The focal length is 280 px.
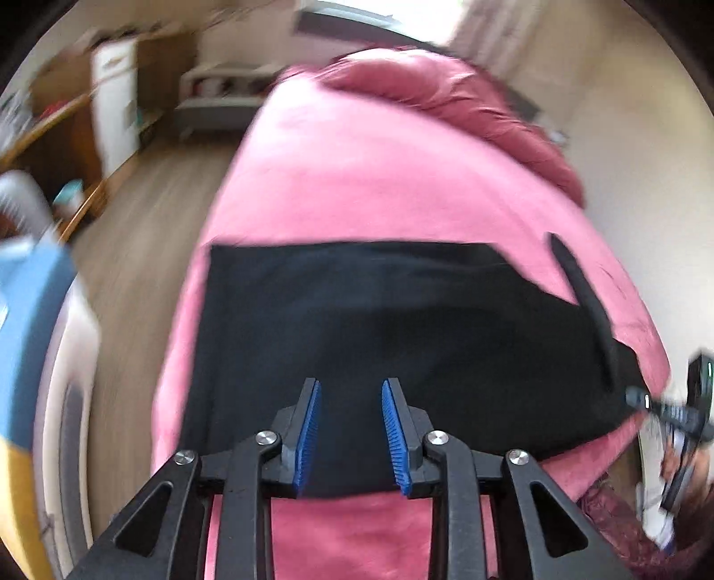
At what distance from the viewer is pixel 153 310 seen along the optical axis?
616mm

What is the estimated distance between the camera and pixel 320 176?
335mm

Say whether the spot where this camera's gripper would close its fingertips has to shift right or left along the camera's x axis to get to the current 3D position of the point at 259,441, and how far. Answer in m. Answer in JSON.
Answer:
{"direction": "left", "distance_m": 0.027}

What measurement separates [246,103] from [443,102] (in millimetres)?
935

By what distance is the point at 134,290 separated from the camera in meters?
0.625

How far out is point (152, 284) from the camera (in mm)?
654

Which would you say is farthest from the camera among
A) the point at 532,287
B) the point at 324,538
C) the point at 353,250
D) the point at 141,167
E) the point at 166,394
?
the point at 141,167

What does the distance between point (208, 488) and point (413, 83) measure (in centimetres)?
117.0

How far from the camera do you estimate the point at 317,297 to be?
0.205 metres

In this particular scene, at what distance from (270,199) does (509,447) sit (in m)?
0.352

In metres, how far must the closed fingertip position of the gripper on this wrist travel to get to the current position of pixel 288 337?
0.073

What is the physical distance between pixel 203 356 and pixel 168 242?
0.809 m

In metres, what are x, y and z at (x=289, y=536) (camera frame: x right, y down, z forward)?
(-0.038, 0.140, 0.127)

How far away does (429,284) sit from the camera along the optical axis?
0.809 feet

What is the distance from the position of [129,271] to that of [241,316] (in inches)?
30.18

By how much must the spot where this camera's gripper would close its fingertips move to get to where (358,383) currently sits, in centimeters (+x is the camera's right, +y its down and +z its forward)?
(0.5, 1.4, 5.2)

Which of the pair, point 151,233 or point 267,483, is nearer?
point 267,483

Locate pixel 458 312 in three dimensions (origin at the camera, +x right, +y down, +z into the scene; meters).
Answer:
(0.101, 0.002, 0.245)

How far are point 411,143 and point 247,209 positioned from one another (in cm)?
43.8

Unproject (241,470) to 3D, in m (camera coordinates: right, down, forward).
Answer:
(-0.029, 0.042, 0.061)

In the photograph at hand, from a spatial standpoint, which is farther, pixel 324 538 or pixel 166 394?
pixel 166 394

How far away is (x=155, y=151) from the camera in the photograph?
1031 millimetres

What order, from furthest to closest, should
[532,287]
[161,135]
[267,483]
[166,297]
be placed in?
[161,135] → [166,297] → [532,287] → [267,483]

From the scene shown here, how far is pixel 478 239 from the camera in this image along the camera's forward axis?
0.355 meters

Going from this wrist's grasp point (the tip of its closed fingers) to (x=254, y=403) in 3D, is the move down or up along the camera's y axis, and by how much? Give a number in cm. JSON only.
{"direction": "down", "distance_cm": 2.4}

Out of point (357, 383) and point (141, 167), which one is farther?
point (141, 167)

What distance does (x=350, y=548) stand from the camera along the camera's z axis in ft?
0.424
